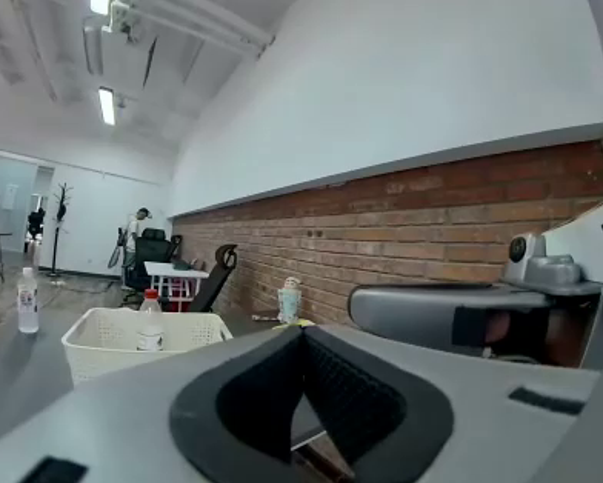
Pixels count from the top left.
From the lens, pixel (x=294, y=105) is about 117.5 cm away.
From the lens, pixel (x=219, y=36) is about 146.4 cm away.
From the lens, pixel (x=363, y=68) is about 80.4 cm away.
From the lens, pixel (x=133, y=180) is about 413.4 cm away.
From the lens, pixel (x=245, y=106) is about 175.9 cm away.
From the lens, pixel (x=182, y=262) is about 237.8 cm away.
